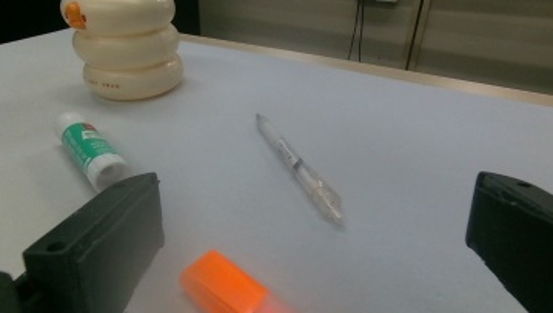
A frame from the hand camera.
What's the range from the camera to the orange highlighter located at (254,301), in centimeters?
Depth: 14.4 centimeters.

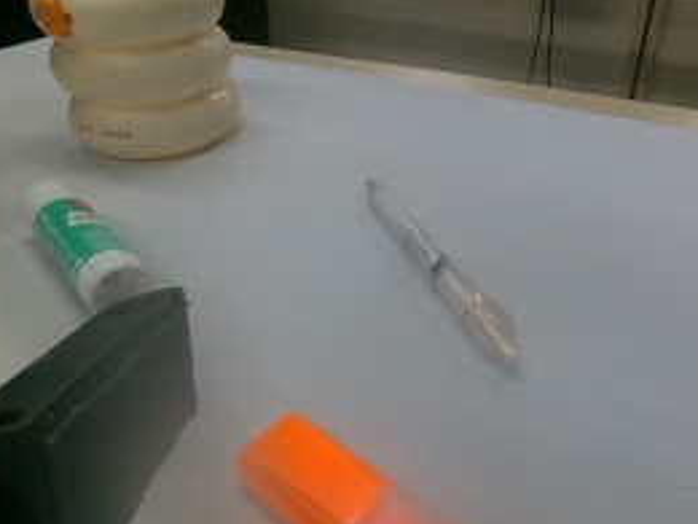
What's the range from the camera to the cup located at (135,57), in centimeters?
Depth: 32.5 centimeters.

